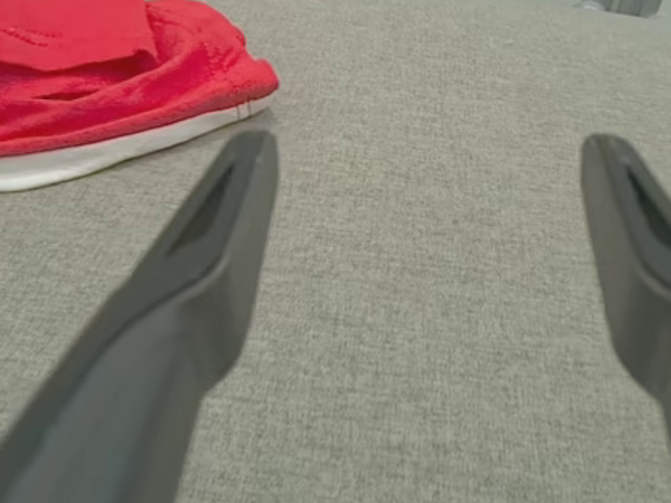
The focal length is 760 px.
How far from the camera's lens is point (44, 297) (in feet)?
0.768

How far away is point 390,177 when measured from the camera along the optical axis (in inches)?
10.94

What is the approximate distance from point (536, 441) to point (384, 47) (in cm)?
20.2

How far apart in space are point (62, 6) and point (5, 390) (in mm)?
149

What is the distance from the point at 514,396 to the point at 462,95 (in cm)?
14.9

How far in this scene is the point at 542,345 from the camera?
0.759 feet

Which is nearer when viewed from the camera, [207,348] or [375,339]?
[207,348]

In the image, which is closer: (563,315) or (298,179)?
(563,315)

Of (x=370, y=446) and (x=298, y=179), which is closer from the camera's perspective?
(x=370, y=446)

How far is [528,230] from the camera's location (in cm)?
26.4

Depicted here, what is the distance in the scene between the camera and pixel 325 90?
31.6 cm

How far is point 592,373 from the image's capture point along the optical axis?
226 mm

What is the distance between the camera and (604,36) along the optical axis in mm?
392

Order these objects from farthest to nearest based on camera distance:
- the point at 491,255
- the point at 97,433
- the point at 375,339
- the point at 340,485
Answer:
1. the point at 491,255
2. the point at 375,339
3. the point at 340,485
4. the point at 97,433

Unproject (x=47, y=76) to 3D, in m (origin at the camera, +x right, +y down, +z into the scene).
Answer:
(-0.103, -0.063, 0.274)

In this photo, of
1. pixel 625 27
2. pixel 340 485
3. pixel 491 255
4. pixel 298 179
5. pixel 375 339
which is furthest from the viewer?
pixel 625 27

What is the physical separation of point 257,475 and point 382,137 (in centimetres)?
14.2

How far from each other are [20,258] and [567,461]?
170mm

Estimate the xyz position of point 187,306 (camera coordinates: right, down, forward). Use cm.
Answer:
(-1.5, 0.5, 8.2)

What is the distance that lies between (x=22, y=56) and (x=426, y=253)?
0.158m

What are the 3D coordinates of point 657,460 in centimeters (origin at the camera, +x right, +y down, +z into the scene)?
(8.7, 5.6, 21.0)

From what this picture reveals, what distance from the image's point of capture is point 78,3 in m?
0.290

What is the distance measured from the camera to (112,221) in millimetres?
254
